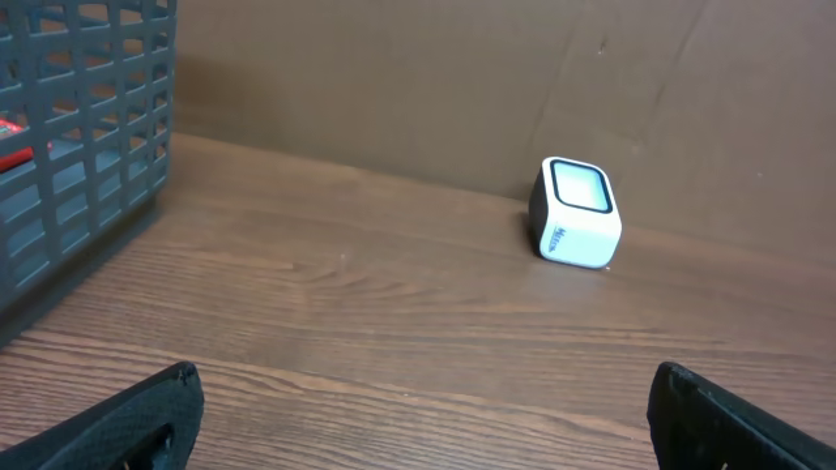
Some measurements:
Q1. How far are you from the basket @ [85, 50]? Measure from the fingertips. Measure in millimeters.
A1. 288 mm

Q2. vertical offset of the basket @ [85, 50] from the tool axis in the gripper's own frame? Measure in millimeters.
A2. up by 62 mm

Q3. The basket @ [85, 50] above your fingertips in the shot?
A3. yes

